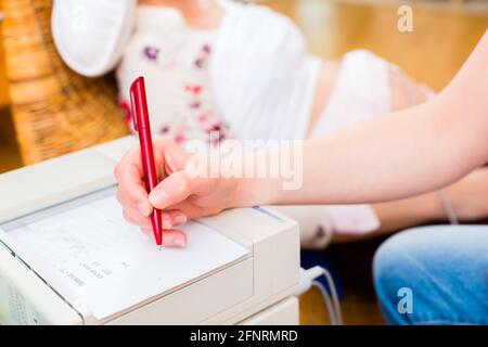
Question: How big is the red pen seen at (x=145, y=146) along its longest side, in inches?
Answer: I make the red pen seen at (x=145, y=146) about 5.3 in.

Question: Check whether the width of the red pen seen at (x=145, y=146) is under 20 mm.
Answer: yep

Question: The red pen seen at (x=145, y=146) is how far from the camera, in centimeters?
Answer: The red pen seen at (x=145, y=146) sits about 88.3 cm away.

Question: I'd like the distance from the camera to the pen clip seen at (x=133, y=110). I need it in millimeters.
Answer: Roughly 871 mm.

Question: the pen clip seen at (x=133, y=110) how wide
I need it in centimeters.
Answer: It's about 0.4 cm across.

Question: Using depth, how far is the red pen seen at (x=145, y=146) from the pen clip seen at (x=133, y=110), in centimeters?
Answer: About 3.3 cm apart.

